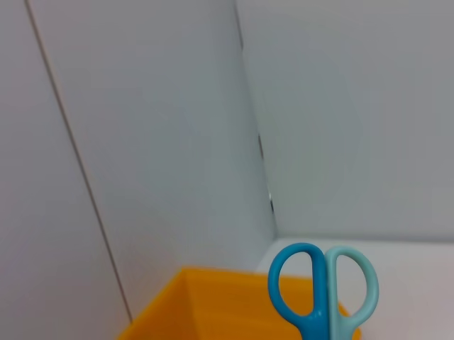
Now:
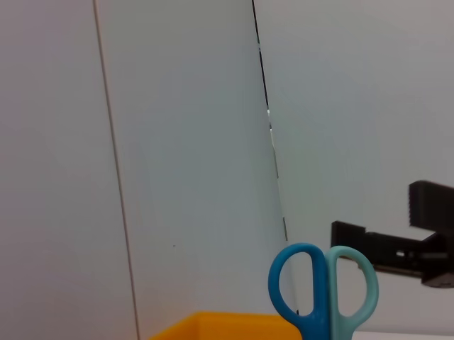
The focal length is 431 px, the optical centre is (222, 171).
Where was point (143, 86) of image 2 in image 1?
[90, 43]
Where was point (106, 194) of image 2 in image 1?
[71, 190]
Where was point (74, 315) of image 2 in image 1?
[63, 326]
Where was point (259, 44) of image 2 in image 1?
out of view
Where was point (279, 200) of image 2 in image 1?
[253, 119]
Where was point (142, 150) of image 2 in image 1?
[103, 123]
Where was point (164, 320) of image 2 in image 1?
[152, 289]
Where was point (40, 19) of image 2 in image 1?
out of view
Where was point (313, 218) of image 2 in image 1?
[290, 137]
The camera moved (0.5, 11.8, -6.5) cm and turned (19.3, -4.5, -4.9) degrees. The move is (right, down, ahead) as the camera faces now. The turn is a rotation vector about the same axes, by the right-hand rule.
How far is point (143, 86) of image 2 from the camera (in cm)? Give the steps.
In image 1: (90, 43)
Lens distortion: small
With the camera's turn undone = (90, 43) rotated by (-19.3, 4.5, 4.9) degrees = (136, 184)
Disparity in y = 184 − 86 = 98 px
Pixels from centre = 184 − 171 = 13 px
Depth = (focal length × move down − pixels from centre × move ahead) / disparity = (431 × 11.8 − 13 × (-6.5)) / 98 = (5085.8 − (-84.5)) / 98 = 5170.3 / 98 = 52.8 cm
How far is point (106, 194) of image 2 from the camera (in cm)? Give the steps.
In image 1: (71, 190)
Lens distortion: small
With the camera's turn undone = (71, 190) rotated by (-19.3, 4.5, 4.9) degrees = (92, 328)
Disparity in y = 328 − 194 = 134 px
Pixels from centre = 328 − 171 = 157 px
Depth = (focal length × move down − pixels from centre × move ahead) / disparity = (431 × 11.8 − 157 × (-6.5)) / 134 = (5085.8 − (-1020.5)) / 134 = 6106.3 / 134 = 45.6 cm
